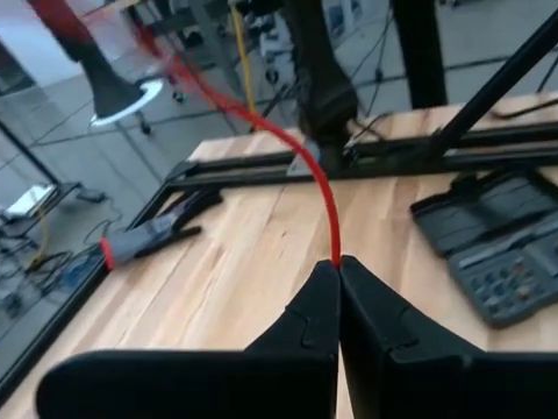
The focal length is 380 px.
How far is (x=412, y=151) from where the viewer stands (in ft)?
1.781

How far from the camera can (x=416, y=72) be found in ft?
2.890

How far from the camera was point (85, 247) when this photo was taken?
2.449m

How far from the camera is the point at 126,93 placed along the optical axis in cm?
193.1

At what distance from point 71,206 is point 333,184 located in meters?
2.924

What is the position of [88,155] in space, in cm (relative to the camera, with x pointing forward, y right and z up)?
(376.8, -183.3, 52.3)

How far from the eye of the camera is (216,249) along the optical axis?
0.598 metres

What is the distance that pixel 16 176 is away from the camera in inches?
128.84

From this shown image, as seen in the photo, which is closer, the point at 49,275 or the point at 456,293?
the point at 456,293

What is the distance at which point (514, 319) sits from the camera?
329 millimetres

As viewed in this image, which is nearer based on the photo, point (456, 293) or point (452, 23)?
point (456, 293)

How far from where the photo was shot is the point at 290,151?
2.284 ft

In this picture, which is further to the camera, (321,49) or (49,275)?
(49,275)

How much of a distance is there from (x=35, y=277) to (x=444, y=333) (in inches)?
110.84

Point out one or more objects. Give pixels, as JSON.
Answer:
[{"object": "thin red cord", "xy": [331, 213]}]

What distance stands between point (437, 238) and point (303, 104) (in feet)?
0.815

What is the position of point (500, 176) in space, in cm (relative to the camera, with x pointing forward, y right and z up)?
(46.4, 28.5, 4.3)

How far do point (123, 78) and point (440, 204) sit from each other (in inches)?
75.00
